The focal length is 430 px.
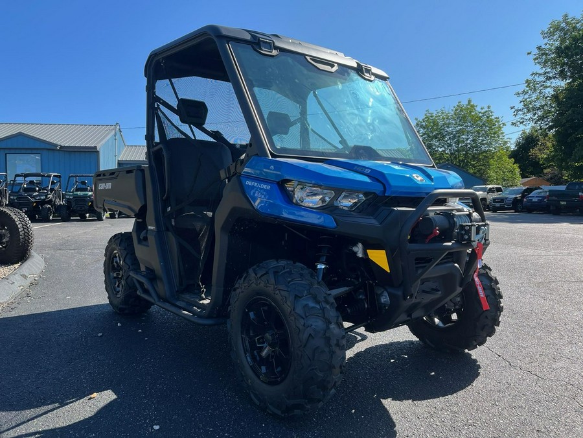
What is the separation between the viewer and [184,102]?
155 inches

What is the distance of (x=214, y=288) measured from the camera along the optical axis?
3133 mm

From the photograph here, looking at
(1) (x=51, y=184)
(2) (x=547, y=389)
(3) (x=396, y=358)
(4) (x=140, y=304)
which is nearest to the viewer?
(2) (x=547, y=389)

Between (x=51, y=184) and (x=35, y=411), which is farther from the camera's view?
(x=51, y=184)

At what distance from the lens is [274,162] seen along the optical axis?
2664 mm

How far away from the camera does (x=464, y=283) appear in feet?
9.57

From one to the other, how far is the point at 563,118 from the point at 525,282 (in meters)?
24.7

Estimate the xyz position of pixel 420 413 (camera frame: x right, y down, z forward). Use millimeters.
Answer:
(830, 1254, 2779)

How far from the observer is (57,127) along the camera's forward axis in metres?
35.0

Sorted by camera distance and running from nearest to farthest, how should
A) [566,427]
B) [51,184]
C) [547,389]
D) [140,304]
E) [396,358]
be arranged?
[566,427] → [547,389] → [396,358] → [140,304] → [51,184]

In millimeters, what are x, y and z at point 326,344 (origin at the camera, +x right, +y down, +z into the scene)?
(194, 692, 2373)

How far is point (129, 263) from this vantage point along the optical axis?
4.53 m

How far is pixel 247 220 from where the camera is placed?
3049mm

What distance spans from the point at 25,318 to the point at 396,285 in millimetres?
4286

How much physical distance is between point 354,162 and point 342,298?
0.96m

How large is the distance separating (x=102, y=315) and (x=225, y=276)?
8.55 ft

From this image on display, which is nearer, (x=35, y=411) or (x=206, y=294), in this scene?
(x=35, y=411)

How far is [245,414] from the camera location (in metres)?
2.76

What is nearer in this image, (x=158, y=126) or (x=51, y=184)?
(x=158, y=126)

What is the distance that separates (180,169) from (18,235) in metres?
4.73

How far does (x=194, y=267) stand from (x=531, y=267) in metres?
6.45

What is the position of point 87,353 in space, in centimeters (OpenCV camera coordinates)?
(-180, 119, 380)

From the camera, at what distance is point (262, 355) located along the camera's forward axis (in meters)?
2.75
